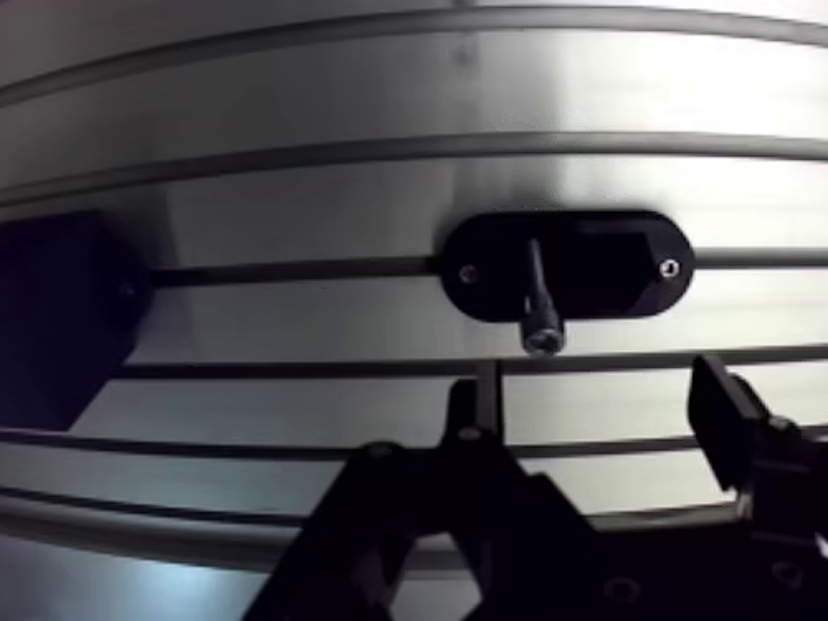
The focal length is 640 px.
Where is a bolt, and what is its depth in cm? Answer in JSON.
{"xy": [541, 298], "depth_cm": 22.5}
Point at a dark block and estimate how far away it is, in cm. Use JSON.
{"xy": [38, 314], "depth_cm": 20.5}
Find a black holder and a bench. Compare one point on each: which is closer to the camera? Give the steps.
Black holder: pixel (625, 266), depth ≈ 25.2 cm
Bench: pixel (780, 101), depth ≈ 22.9 cm
Comparison: 22.9 < 25.2
Closer: bench
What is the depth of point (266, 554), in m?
0.341
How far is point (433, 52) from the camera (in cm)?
22.4
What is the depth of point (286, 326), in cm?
27.7
